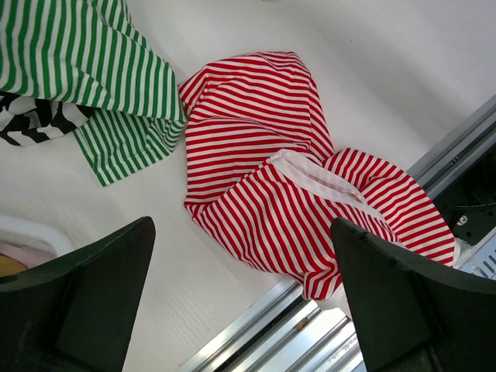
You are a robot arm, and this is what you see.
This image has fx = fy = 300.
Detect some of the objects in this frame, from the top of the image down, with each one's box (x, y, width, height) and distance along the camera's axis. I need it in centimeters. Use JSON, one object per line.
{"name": "green striped cloth", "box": [0, 0, 185, 185], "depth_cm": 29.8}
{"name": "red striped cloth", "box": [180, 53, 275, 247], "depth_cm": 31.4}
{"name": "black and white cloth", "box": [0, 91, 95, 55], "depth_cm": 37.4}

